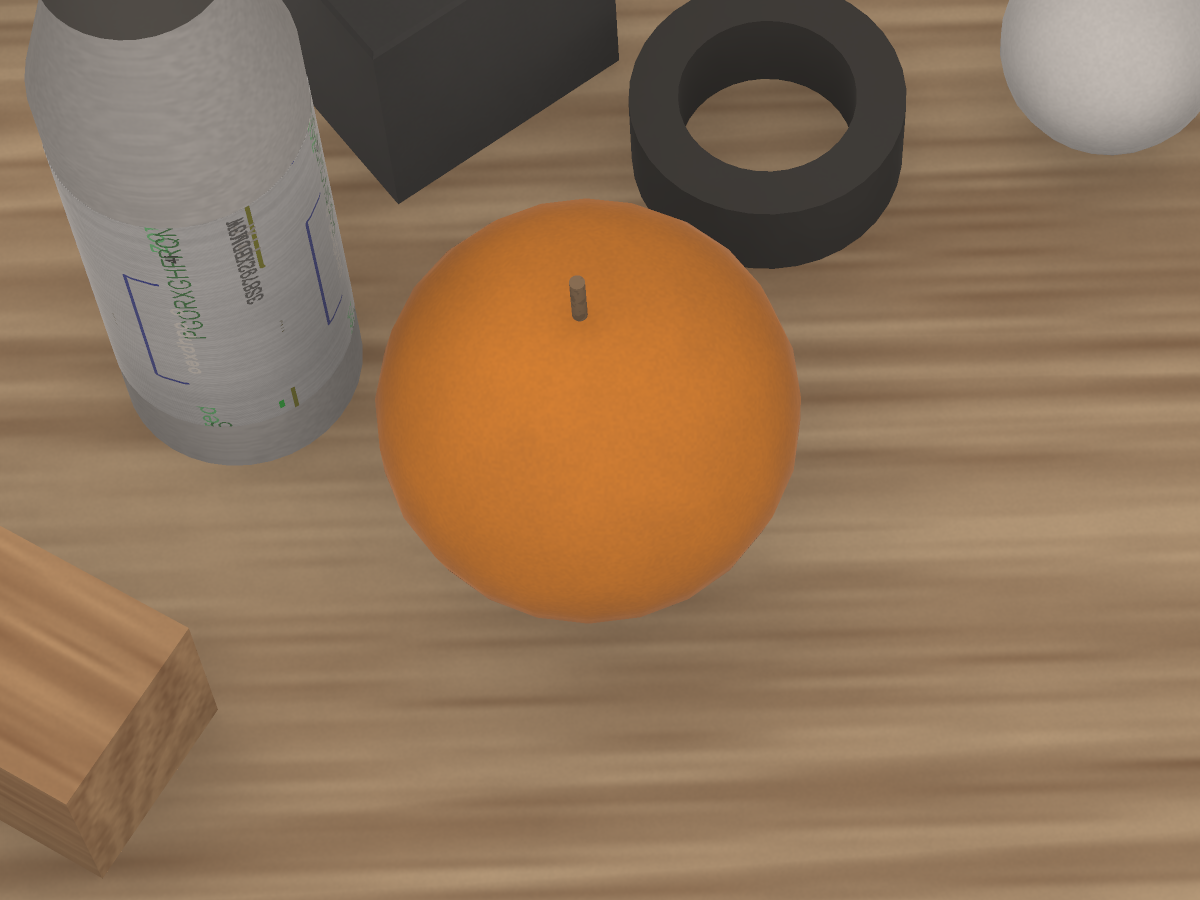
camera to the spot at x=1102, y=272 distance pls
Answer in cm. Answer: roughly 60.9 centimeters
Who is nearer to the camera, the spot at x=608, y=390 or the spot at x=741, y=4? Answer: the spot at x=608, y=390
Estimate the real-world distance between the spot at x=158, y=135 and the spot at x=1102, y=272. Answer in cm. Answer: roughly 18.7 centimeters
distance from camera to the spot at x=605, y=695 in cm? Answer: roughly 57.5 centimeters
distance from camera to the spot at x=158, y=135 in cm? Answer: roughly 50.7 centimeters
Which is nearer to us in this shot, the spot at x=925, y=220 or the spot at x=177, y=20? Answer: the spot at x=177, y=20
